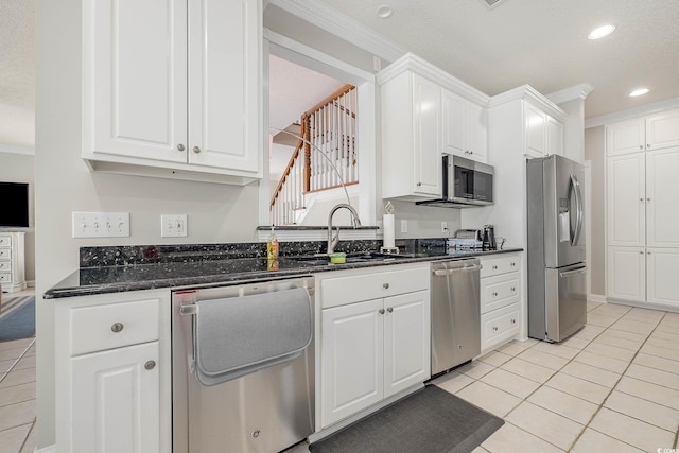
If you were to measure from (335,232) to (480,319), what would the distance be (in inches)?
53.2

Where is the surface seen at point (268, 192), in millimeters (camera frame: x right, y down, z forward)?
(-463, -223, 1997)

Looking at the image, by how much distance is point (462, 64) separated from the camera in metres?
2.98

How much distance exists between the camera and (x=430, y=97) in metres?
2.56

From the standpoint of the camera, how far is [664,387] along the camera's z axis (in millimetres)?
2059

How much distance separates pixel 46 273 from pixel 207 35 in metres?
1.34

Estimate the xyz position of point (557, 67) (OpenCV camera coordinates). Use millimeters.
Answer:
(2201, -1607, 3070)

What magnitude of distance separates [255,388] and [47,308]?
1046mm

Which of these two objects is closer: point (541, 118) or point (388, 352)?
point (388, 352)

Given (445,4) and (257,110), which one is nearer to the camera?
(257,110)

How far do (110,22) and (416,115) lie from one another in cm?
197

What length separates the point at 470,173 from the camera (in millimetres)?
2848

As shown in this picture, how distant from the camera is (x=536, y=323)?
2.94 meters

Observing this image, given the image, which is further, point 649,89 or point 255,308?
point 649,89

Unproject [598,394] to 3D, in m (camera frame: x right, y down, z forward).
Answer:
(1.70, 1.10, 1.99)

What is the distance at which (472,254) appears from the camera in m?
2.36

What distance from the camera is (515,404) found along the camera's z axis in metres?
1.88

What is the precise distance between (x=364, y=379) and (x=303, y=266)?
720mm

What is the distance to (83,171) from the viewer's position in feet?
4.83

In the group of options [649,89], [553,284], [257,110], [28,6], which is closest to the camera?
[257,110]

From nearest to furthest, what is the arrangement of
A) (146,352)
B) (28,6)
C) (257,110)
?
(146,352)
(257,110)
(28,6)

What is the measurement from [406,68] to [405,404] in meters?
2.41

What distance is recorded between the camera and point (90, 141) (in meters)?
1.24
